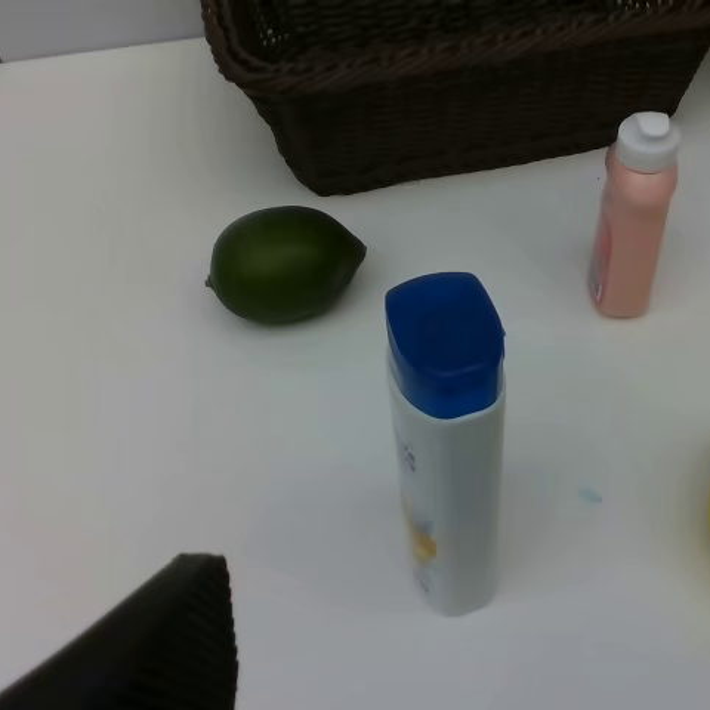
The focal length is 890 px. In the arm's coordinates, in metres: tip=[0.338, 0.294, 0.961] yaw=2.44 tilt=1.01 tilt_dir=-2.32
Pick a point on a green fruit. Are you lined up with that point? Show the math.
Green fruit: pixel (286, 262)
Where the gripper would land if lowered vertically: below the picture
Gap right in the picture ≈ -0.076 m
Gap up in the picture ≈ 0.250 m
Picture right, in the arm's axes = (cos(yaw), sin(yaw)) = (cos(2.44), sin(2.44)) = (-0.764, 0.645)
Picture up, in the arm's axes = (-sin(yaw), cos(yaw)) = (-0.645, -0.764)
Move = gap right × picture right + gap up × picture up = -0.076 × (-0.764, 0.645) + 0.250 × (-0.645, -0.764) = (-0.103, -0.240) m
New position = tip + move = (0.338, 0.294) + (-0.103, -0.240) = (0.235, 0.054) m
Distance to move = √((-0.103)² + (-0.240)²) = 0.261 m
Lined up (within 0.02 m)? 0.261 ≥ 0.02, so no
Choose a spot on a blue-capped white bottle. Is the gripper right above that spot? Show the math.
Blue-capped white bottle: pixel (450, 443)
Where the gripper would land if lowered vertically: below the picture
Gap right in the picture ≈ 0.000 m
Gap up in the picture ≈ 0.087 m
Picture right, in the arm's axes = (cos(yaw), sin(yaw)) = (cos(2.44), sin(2.44)) = (-0.764, 0.645)
Picture up, in the arm's axes = (-sin(yaw), cos(yaw)) = (-0.645, -0.764)
Move = gap right × picture right + gap up × picture up = 0.000 × (-0.764, 0.645) + 0.087 × (-0.645, -0.764) = (-0.056, -0.066) m
New position = tip + move = (0.338, 0.294) + (-0.056, -0.066) = (0.282, 0.228) m
Distance to move = √((-0.056)² + (-0.066)²) = 0.087 m
Lined up (within 0.02 m)? 0.087 ≥ 0.02, so no
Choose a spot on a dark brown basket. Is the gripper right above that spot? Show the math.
Dark brown basket: pixel (475, 119)
Where the gripper would land if lowered vertically: below the picture
Gap right in the picture ≈ 0.019 m
Gap up in the picture ≈ 0.358 m
Picture right, in the arm's axes = (cos(yaw), sin(yaw)) = (cos(2.44), sin(2.44)) = (-0.764, 0.645)
Picture up, in the arm's axes = (-sin(yaw), cos(yaw)) = (-0.645, -0.764)
Move = gap right × picture right + gap up × picture up = 0.019 × (-0.764, 0.645) + 0.358 × (-0.645, -0.764) = (-0.245, -0.261) m
New position = tip + move = (0.338, 0.294) + (-0.245, -0.261) = (0.093, 0.033) m
Distance to move = √((-0.245)² + (-0.261)²) = 0.358 m
Lined up (within 0.02 m)? 0.358 ≥ 0.02, so no
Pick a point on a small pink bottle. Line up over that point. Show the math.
Small pink bottle: pixel (633, 224)
Where the gripper would land if lowered vertically: below the picture
Gap right in the picture ≈ 0.091 m
Gap up in the picture ≈ 0.251 m
Picture right, in the arm's axes = (cos(yaw), sin(yaw)) = (cos(2.44), sin(2.44)) = (-0.764, 0.645)
Picture up, in the arm's axes = (-sin(yaw), cos(yaw)) = (-0.645, -0.764)
Move = gap right × picture right + gap up × picture up = 0.091 × (-0.764, 0.645) + 0.251 × (-0.645, -0.764) = (-0.231, -0.133) m
New position = tip + move = (0.338, 0.294) + (-0.231, -0.133) = (0.107, 0.161) m
Distance to move = √((-0.231)² + (-0.133)²) = 0.267 m
Lined up before the move (within 0.02 m)? 0.267 ≥ 0.02, so no
